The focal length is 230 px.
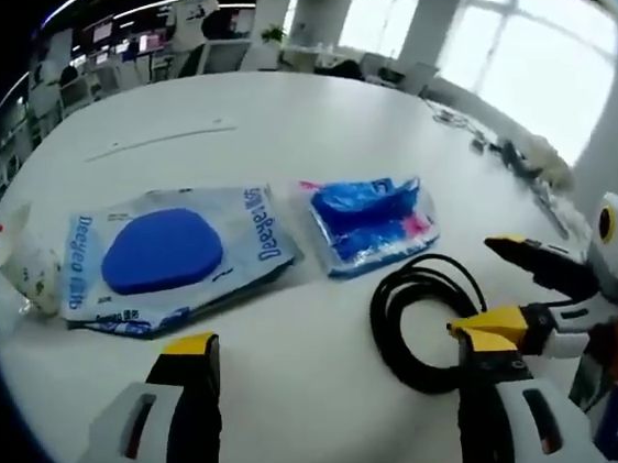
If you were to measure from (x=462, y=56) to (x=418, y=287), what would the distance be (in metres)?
2.595

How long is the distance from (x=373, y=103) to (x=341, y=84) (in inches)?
9.70

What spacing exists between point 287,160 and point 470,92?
232.7cm

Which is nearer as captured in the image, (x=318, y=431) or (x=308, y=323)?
(x=318, y=431)

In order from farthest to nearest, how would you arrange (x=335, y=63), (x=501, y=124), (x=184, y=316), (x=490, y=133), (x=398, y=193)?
(x=335, y=63), (x=501, y=124), (x=490, y=133), (x=398, y=193), (x=184, y=316)

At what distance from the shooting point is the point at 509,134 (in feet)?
4.315

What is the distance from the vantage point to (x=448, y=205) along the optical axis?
28.5 cm

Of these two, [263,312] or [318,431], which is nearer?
[318,431]

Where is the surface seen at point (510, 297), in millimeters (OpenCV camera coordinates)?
(231, 76, 186)

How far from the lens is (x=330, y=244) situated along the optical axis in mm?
174

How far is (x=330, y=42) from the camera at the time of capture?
10.197ft

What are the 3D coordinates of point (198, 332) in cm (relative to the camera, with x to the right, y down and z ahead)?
(-7.6, 6.6, 13.3)

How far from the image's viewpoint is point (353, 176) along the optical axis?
28.6cm

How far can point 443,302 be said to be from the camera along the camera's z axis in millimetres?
175

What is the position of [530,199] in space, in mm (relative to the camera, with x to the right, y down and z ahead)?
(601, -94, 417)

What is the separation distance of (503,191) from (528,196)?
0.599 feet

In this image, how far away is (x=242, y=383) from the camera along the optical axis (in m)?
0.117

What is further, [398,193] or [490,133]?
[490,133]

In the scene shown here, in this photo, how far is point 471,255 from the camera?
22.2cm

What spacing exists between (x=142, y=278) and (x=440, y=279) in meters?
0.253

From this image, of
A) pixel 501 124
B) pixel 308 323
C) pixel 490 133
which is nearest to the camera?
pixel 308 323

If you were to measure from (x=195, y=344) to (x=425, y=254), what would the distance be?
0.665 feet

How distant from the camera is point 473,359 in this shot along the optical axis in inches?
2.70
